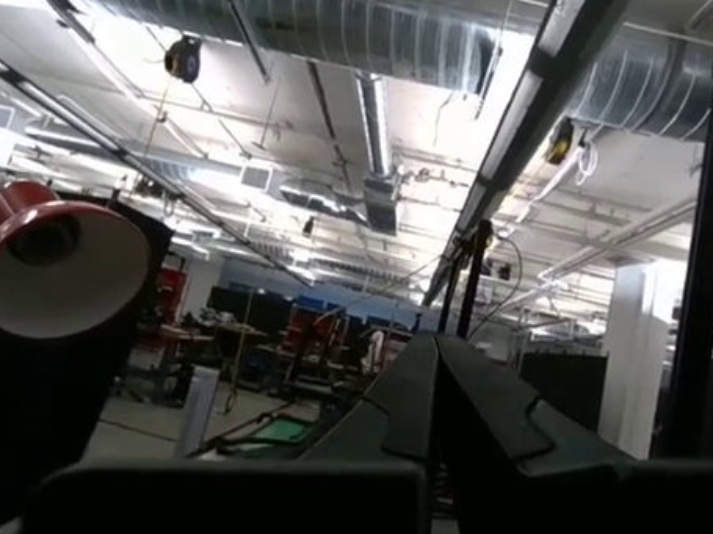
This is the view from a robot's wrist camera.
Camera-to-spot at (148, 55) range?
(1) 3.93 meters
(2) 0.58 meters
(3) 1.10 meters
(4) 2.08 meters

(1)

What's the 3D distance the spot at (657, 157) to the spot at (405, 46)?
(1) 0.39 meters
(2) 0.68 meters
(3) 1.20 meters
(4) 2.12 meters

(4)

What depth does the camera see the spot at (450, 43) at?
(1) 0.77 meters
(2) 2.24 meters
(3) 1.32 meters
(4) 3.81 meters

(2)

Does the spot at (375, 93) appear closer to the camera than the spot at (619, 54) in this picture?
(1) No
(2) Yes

(1)

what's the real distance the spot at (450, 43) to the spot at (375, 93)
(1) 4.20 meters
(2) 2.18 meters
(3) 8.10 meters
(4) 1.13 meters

(4)

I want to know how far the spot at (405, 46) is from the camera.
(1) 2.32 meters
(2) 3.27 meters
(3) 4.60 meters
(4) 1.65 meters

(1)

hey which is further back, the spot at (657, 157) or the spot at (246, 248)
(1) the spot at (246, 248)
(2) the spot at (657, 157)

(1)

